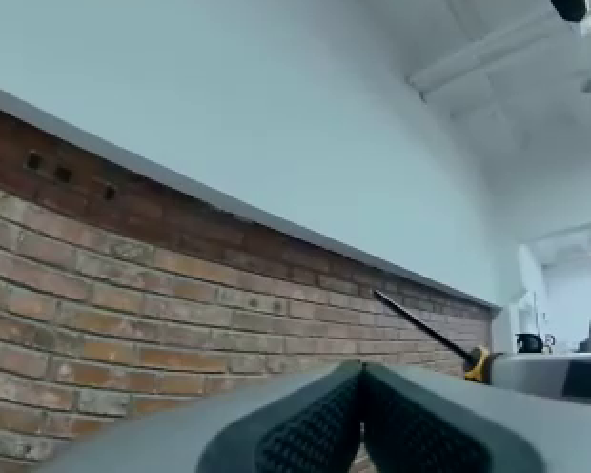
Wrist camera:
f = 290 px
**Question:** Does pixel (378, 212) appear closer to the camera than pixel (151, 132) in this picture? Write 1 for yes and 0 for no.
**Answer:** 0

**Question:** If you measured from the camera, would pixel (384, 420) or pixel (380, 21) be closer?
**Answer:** pixel (384, 420)

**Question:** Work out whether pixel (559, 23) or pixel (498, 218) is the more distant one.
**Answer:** pixel (498, 218)

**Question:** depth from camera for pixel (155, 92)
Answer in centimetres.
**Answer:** 66.3

